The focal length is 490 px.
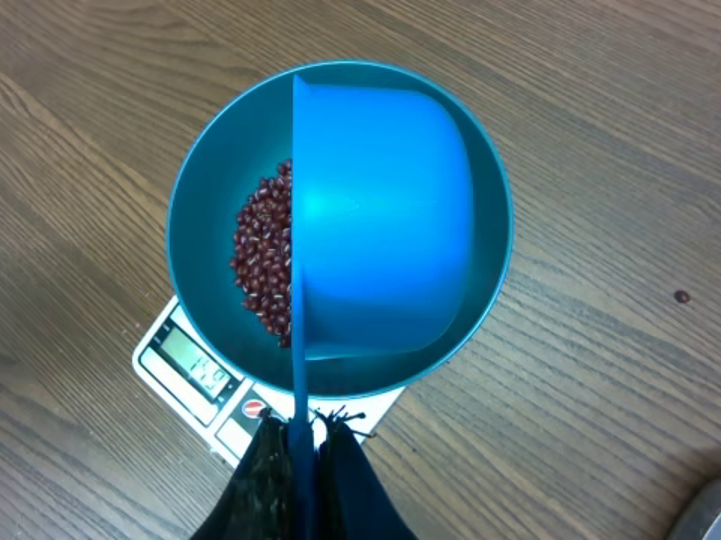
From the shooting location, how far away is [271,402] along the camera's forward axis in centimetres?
30.1

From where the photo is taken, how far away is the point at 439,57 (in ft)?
1.167

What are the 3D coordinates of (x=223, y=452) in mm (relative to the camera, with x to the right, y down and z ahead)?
(-88, 116, 303)

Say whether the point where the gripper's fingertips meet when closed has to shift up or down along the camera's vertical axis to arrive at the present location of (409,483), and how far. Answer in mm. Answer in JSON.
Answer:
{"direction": "down", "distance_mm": 98}

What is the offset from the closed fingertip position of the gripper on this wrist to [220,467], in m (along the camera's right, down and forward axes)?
(-0.085, 0.096, 0.221)

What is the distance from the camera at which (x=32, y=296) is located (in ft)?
1.140

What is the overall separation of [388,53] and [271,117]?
0.447 feet

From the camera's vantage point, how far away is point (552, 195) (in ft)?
1.085

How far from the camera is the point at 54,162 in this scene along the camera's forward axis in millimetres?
366

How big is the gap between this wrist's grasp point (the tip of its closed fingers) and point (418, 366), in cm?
13.5

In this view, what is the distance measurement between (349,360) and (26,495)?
0.259 m

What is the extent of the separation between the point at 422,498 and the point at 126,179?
1.008 feet

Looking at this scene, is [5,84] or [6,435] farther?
[5,84]

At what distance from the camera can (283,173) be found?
0.295m

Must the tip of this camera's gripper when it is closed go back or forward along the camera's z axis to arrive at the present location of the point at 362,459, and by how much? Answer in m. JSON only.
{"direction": "back", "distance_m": 0.019}

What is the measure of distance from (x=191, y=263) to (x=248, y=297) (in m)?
0.044

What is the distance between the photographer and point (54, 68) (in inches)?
15.04

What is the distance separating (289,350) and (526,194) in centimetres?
18.7

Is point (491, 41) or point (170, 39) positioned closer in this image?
point (491, 41)

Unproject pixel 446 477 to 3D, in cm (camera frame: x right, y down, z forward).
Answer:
(5.2, 12.8, 30.4)

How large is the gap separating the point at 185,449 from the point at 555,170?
1.016ft

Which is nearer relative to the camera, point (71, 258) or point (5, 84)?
point (71, 258)

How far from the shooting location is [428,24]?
1.186ft

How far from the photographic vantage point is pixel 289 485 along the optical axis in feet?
0.217

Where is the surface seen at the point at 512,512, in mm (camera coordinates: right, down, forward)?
(90, 145, 298)

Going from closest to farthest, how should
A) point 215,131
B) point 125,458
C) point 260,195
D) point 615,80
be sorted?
point 215,131 → point 260,195 → point 125,458 → point 615,80

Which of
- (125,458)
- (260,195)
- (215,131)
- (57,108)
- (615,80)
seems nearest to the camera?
(215,131)
